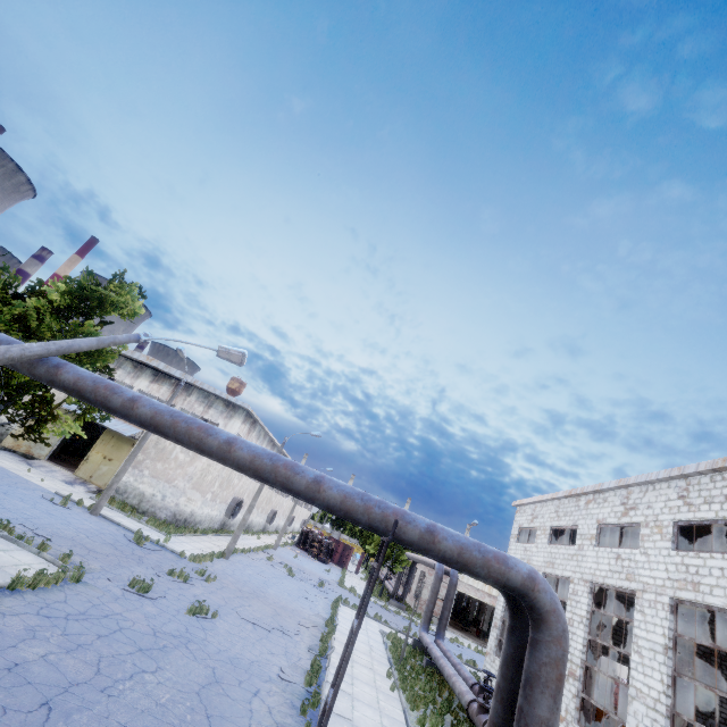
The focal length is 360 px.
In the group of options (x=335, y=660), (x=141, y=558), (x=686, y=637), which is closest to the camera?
(x=686, y=637)

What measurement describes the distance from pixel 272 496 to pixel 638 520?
42.9m

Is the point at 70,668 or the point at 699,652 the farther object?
the point at 699,652

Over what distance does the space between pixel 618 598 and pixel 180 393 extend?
35.5 meters

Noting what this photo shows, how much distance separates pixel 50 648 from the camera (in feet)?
26.3

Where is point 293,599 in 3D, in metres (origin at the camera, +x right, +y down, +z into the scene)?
(-4.26, 14.36, 22.14)

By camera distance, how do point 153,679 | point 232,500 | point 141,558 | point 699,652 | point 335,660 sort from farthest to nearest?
point 232,500 → point 699,652 → point 141,558 → point 335,660 → point 153,679

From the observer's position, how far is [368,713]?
11758 mm

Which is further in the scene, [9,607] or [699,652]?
[699,652]

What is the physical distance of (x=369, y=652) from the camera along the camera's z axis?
1838cm

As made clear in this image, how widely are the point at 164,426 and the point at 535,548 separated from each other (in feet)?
75.6

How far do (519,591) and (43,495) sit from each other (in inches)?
949

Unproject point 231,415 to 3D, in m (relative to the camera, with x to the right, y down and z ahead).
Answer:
(-10.78, 4.21, 29.61)

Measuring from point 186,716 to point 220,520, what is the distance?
2847 centimetres

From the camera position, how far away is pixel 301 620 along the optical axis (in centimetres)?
1850

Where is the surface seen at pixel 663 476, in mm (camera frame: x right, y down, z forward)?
(11578, 4356, 14008)

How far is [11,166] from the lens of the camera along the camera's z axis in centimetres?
7844

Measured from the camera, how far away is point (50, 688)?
22.7ft

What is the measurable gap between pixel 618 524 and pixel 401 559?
93.5ft

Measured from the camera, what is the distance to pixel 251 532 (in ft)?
143

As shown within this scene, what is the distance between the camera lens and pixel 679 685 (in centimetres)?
1169

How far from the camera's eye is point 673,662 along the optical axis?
1141cm

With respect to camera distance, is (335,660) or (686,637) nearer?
(686,637)
